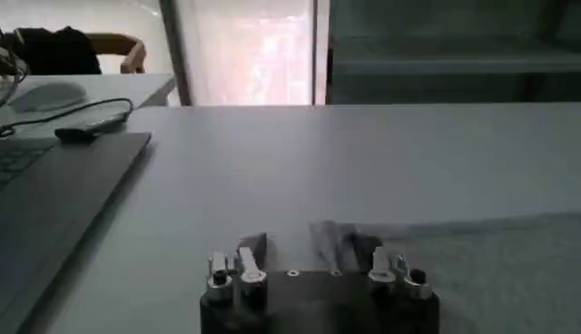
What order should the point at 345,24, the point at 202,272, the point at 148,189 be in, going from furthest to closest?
the point at 345,24 → the point at 148,189 → the point at 202,272

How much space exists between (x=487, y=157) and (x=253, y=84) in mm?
1365

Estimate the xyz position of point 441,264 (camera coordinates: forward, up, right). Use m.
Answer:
(0.206, -0.065, 0.104)

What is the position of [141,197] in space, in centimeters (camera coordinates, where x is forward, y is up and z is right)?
(27.7, -2.5, -14.0)

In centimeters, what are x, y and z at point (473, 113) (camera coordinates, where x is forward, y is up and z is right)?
(43.0, 8.2, 26.3)

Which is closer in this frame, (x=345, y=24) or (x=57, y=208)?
(x=57, y=208)

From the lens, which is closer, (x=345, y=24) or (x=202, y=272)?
(x=202, y=272)

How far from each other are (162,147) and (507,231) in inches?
14.03

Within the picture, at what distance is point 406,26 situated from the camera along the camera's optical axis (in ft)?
3.990

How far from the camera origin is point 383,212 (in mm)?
253

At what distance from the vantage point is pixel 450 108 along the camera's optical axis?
17.78 inches

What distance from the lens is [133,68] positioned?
3.568 ft

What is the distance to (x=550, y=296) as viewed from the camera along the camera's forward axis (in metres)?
0.184

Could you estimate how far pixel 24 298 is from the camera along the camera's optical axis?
0.574ft

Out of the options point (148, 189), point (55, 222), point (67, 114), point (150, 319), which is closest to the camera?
point (150, 319)

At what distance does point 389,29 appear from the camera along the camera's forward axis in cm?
122.2

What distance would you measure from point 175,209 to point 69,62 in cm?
139.9

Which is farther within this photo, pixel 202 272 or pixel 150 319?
pixel 202 272

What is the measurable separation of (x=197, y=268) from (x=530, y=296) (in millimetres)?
216

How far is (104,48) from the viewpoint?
1346 mm

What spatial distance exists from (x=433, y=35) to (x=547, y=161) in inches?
43.85

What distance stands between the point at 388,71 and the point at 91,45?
50.26 inches

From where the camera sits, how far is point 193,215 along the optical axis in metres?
0.256
